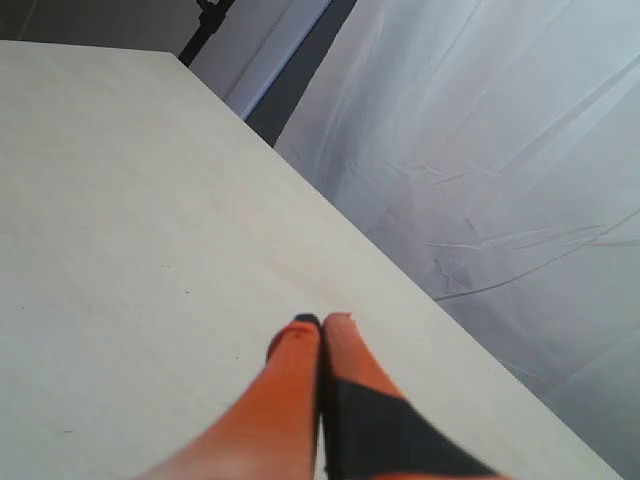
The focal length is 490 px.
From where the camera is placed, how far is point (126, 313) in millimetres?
345

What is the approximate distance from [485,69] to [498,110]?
0.066 metres

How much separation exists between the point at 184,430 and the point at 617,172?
714mm

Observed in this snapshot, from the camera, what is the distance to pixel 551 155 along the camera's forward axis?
765 mm

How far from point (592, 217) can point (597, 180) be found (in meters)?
0.059

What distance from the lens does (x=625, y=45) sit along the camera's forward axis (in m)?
0.698

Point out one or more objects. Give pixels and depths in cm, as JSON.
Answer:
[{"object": "dark stand leg", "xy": [205, 24], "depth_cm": 83.1}]

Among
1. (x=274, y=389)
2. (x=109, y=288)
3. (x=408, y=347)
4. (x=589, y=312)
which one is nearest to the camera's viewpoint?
(x=274, y=389)

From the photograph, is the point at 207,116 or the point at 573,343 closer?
the point at 207,116

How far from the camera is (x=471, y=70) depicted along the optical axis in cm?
76.9

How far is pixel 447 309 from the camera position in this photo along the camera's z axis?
89.1 cm

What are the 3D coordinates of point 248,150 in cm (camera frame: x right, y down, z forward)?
(-9.6, -9.3, 67.5)

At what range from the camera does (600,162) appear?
0.747 metres

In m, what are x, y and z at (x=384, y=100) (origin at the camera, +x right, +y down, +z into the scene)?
(0.111, -0.197, 0.827)

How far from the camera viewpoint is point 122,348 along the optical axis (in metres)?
0.323

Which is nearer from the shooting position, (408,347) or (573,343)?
(408,347)

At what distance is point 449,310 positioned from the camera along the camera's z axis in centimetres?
89.0

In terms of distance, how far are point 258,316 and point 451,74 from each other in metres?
0.536
